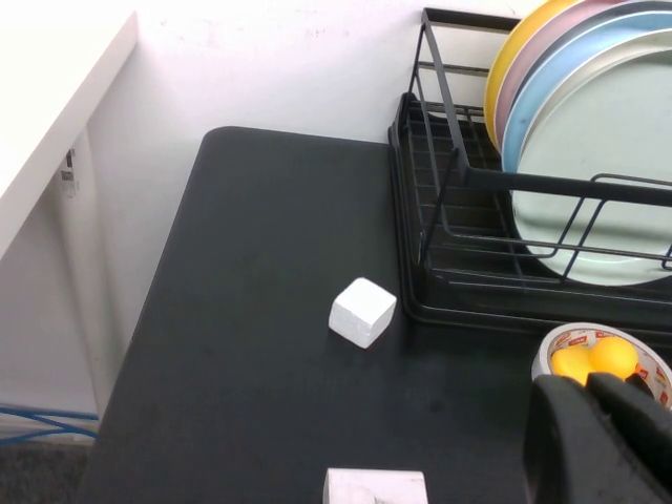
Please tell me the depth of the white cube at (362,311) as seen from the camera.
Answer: About 452 millimeters.
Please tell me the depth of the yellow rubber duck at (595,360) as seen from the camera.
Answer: About 438 millimeters.
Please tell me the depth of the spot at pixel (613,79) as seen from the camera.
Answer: About 475 millimeters.
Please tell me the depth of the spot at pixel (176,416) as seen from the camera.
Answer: About 401 millimeters.
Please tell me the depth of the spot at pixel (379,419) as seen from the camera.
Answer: About 414 millimeters.
